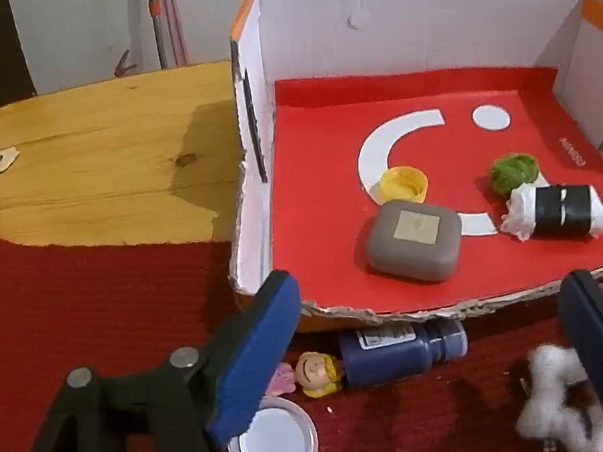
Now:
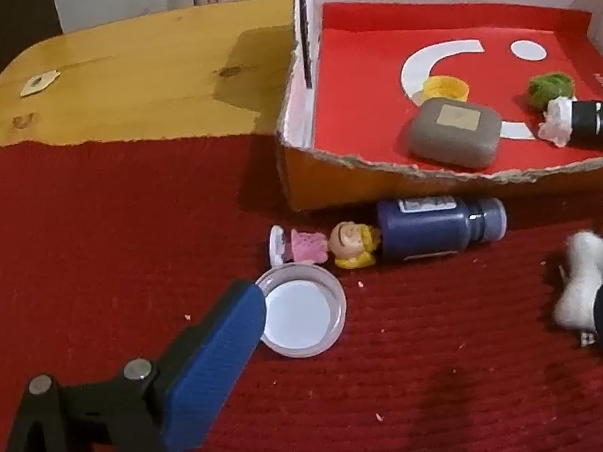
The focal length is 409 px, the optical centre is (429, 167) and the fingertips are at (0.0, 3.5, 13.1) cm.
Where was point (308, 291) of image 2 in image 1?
[281, 419]
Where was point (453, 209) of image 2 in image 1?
[412, 340]
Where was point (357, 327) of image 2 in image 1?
[330, 451]
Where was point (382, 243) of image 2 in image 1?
[346, 374]
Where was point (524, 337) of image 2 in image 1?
[490, 450]
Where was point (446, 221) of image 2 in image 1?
[407, 351]
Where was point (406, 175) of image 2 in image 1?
[363, 319]
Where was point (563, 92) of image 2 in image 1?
[527, 177]
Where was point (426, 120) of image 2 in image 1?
[383, 233]
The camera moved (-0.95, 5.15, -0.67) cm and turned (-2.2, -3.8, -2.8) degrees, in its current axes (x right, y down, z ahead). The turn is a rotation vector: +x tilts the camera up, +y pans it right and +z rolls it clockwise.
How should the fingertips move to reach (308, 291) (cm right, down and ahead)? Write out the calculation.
In image 1: (281, 419)
Lens distortion: too large to triangulate
Estimated depth ≈ 16.5 cm
Right of the camera ≈ -5.2 cm
Down from the camera ≈ 5.3 cm
Offset = (right, down, depth) − fingertips = (-5.2, 5.3, 16.5) − (0.0, 3.5, 13.1) = (-5.2, 1.8, 3.4) cm
Between the fingers? no
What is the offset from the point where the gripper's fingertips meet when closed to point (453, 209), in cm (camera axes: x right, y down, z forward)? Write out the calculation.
In image 1: (412, 340)
Lens distortion: too large to triangulate
Estimated depth ≈ 17.8 cm
Right of the camera = (x − centre x) × depth / focal length = (453 − 429) × 17.8 / 409 = 1.0 cm
Down from the camera = (y − centre y) × depth / focal length = (209 − 167) × 17.8 / 409 = 1.8 cm
Offset = (right, down, depth) − fingertips = (1.0, 1.8, 17.8) − (0.0, 3.5, 13.1) = (1.0, -1.7, 4.7) cm
Between the fingers? no
